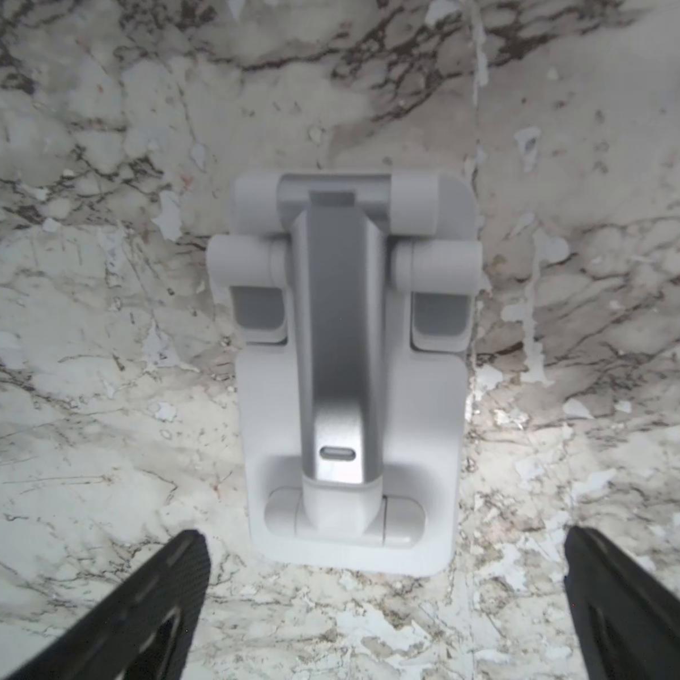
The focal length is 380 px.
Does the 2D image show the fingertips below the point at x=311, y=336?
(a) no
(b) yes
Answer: (b) yes
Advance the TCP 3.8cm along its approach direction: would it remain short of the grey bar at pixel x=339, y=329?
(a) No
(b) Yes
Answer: (a) No
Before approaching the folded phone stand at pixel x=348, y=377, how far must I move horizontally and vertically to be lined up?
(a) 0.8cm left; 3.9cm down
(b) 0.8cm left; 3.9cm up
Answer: (b) 0.8cm left; 3.9cm up
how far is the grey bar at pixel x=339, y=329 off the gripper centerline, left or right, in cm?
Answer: 1.0cm left
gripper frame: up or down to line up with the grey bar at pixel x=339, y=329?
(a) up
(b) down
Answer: (a) up
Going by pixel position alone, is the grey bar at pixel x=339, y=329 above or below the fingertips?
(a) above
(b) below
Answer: (a) above
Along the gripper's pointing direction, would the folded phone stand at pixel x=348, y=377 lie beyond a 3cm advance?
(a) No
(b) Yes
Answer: (a) No
